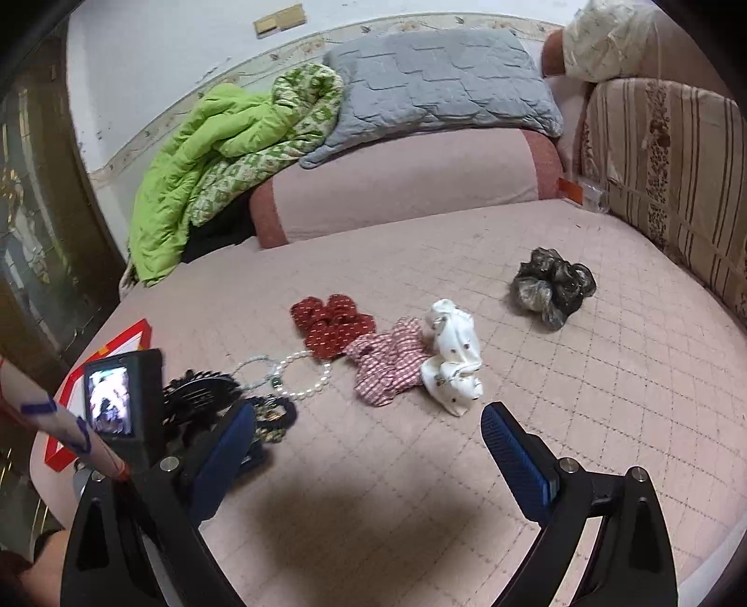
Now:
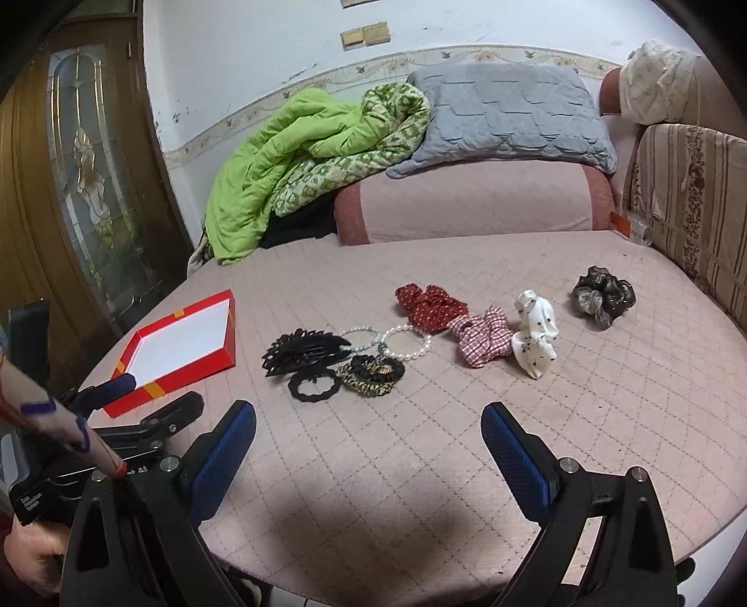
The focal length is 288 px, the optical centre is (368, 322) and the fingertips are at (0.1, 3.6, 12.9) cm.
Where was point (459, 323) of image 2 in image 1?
[357, 348]
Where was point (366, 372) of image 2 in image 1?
[255, 419]
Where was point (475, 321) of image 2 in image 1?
[376, 345]
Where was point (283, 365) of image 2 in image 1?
[177, 414]
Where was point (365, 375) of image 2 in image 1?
[255, 422]
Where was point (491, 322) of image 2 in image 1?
[398, 344]
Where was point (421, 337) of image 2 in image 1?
[321, 365]
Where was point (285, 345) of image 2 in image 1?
[175, 392]
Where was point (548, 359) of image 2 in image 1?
[467, 399]
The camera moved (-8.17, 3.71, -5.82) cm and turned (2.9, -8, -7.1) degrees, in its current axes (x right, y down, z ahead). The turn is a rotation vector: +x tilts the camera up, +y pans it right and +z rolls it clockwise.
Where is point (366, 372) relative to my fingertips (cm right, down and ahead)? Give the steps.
Same point in image 1: (255, 419)
Lens distortion: too large to triangulate
Estimated depth ≈ 29.9 cm
Right of the camera = (x − centre x) × depth / focal length = (366 − 368) × 29.9 / 288 = -0.2 cm
Down from the camera = (y − centre y) × depth / focal length = (372 − 322) × 29.9 / 288 = 5.2 cm
From the fingertips = (right, down, depth) − fingertips = (-0.2, 5.2, 29.9) − (0.1, 3.6, 12.9) = (-0.3, 1.6, 17.0) cm
Would the fingertips close on that exact spot? no
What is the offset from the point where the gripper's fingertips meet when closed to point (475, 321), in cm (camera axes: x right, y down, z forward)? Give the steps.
Same point in image 1: (376, 345)
Lens distortion: too large to triangulate
Estimated depth ≈ 31.0 cm
Right of the camera ≈ 12.1 cm
Down from the camera ≈ -0.1 cm
From the fingertips = (right, down, depth) − fingertips = (12.1, -0.1, 31.0) − (0.1, 3.6, 12.9) = (12.0, -3.7, 18.1) cm
Would the fingertips close on that exact spot? no
